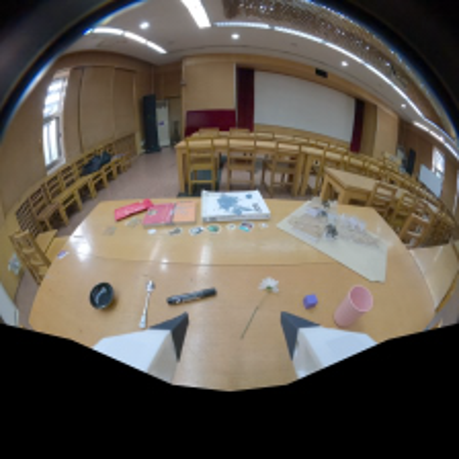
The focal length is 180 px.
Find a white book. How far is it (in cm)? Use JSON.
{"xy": [234, 205], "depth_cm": 78.2}
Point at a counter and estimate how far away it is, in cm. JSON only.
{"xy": [236, 261], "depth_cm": 56.9}
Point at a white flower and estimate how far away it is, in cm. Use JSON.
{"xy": [267, 285], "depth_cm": 48.7}
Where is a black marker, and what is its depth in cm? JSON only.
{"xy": [191, 296], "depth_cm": 44.7}
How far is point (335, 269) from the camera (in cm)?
53.6
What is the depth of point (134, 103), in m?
3.711
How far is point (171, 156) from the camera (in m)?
4.441
